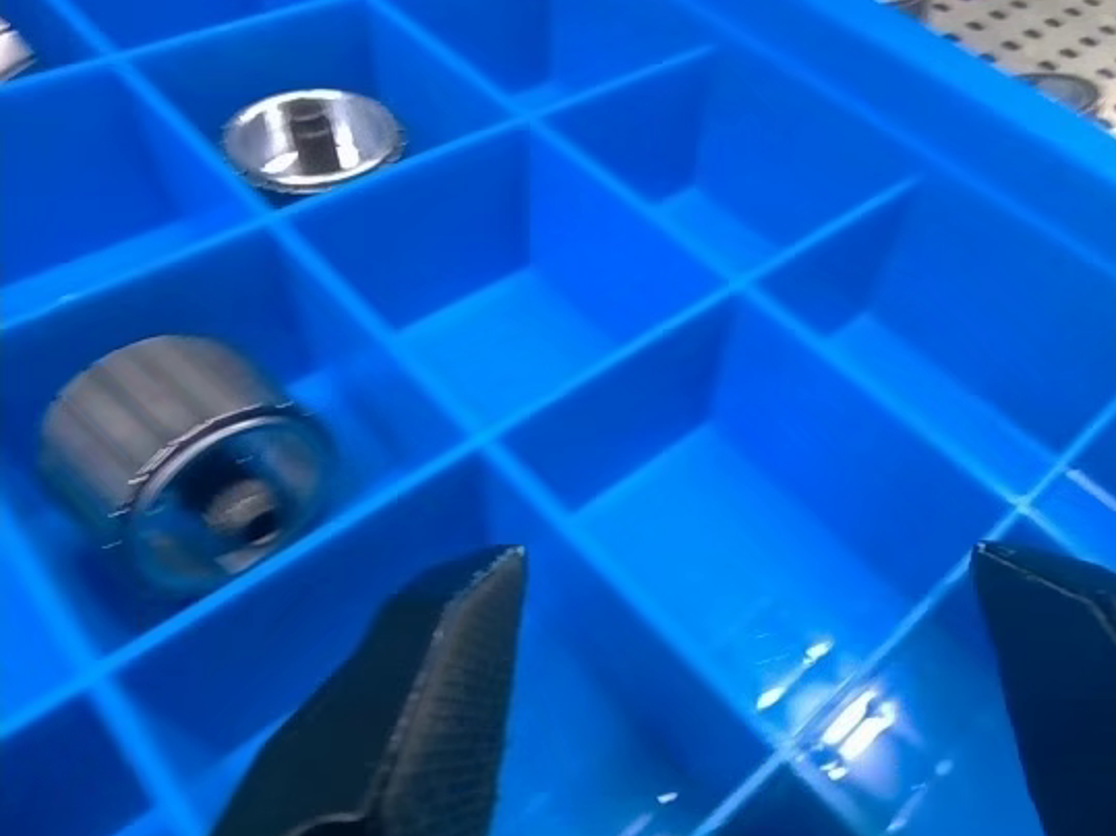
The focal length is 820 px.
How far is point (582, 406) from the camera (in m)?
0.138
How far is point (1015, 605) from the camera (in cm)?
9.1
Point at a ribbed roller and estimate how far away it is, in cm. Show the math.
Location: (179, 454)
Edges: (106, 546), (256, 370)
Span in the image = √((256 - 106)² + (546 - 370)²) = 231 px
Actual span ≈ 3.5 cm
Depth = focal length · actual span / span in the image = 820 · 3.5 / 231 = 12.4 cm
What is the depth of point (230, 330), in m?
0.149
